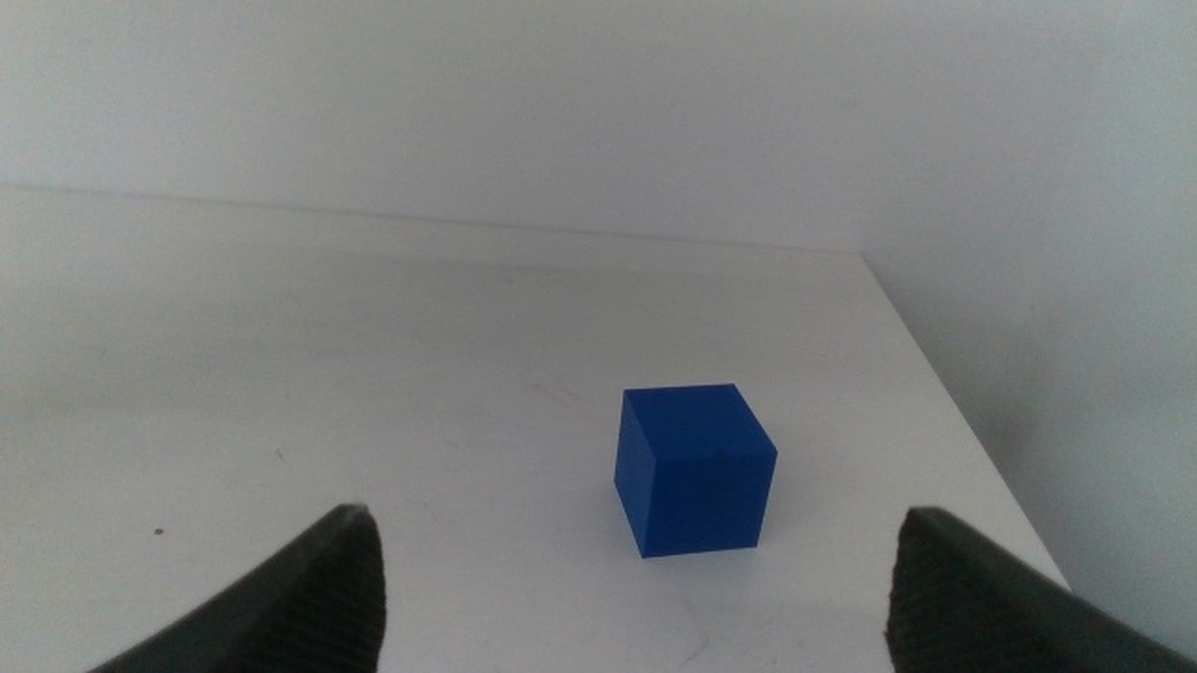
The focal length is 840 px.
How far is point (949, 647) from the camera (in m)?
0.102
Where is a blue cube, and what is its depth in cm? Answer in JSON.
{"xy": [696, 458], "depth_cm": 32.7}
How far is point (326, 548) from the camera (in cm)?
9.8
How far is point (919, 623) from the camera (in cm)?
11.0
